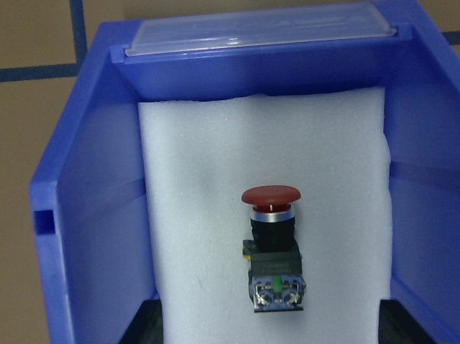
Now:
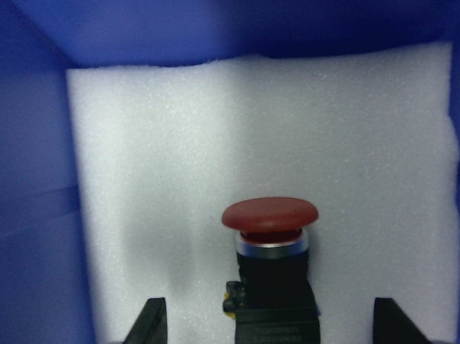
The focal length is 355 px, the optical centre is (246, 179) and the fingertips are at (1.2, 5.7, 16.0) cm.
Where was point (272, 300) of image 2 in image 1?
[273, 248]
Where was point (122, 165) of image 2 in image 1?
[174, 165]
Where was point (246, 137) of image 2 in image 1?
[255, 146]
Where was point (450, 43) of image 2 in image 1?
[384, 88]
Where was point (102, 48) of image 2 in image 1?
[164, 90]
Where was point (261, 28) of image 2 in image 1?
[265, 79]
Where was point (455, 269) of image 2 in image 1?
[389, 232]
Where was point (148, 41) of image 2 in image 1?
[194, 87]
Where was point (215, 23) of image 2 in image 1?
[236, 74]
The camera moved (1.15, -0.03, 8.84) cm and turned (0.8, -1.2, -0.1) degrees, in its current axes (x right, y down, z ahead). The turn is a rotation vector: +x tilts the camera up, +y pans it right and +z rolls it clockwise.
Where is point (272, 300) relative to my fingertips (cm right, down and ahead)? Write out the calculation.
In image 1: (273, 248)
Lens distortion: small
Corrected for the turn = (273, 248) rotated by (-0.8, 1.2, 0.1) degrees = (280, 253)
Parallax in y = 253 - 300 = -47 px
Pixels from centre = 253 - 179 = 74 px
Depth = (focal length * move down - pixels from centre * move ahead) / parallax = (355 * (-0.03) - 74 * 8.84) / (-47) = (-10.65 - 654.16) / (-47) = -664.81 / (-47) = 14.1 cm
Right of the camera = (x - centre x) * depth / focal length = (272 - 246) * 14.1 / 355 = 1.0 cm
Down from the camera = (y - centre y) * depth / focal length = (300 - 179) * 14.1 / 355 = 4.8 cm
Offset = (right, down, depth) - fingertips = (1.0, 4.8, 14.1) - (1.2, 5.7, 16.0) = (-0.2, -0.9, -1.9) cm
Between the fingers? maybe
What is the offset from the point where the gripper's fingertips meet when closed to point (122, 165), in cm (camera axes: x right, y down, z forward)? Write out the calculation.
In image 1: (174, 165)
Lens distortion: small
Corrected for the turn = (174, 165) rotated by (-0.8, 1.2, 0.1) degrees = (182, 170)
Parallax in x = 182 - 122 = 60 px
Pixels from centre = 182 - 246 = -64 px
Depth = (focal length * move right - pixels from centre * move ahead) / parallax = (355 * 1.15 - (-64) * 8.84) / 60 = (408.25 - (-565.76)) / 60 = 974.01 / 60 = 16.2 cm
Right of the camera = (x - centre x) * depth / focal length = (122 - 246) * 16.2 / 355 = -5.7 cm
Down from the camera = (y - centre y) * depth / focal length = (165 - 179) * 16.2 / 355 = -0.6 cm
Offset = (right, down, depth) - fingertips = (-5.7, -0.6, 16.2) - (1.2, 5.7, 16.0) = (-6.9, -6.3, 0.2) cm
Between the fingers? no
